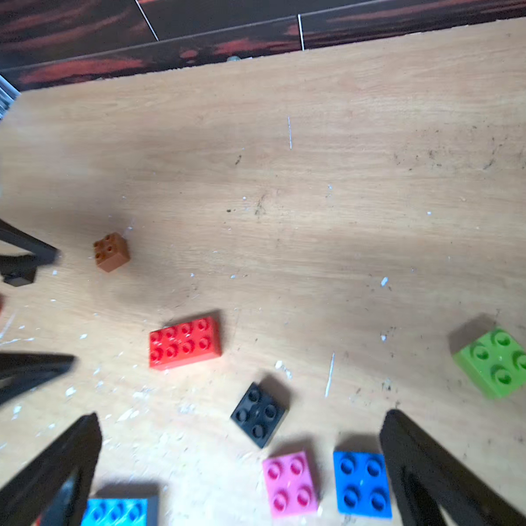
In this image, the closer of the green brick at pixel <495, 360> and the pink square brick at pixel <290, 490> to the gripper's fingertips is the pink square brick.
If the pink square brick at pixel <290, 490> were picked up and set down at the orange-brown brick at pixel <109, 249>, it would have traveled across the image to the left.
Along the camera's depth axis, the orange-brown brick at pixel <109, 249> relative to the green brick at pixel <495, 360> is farther.
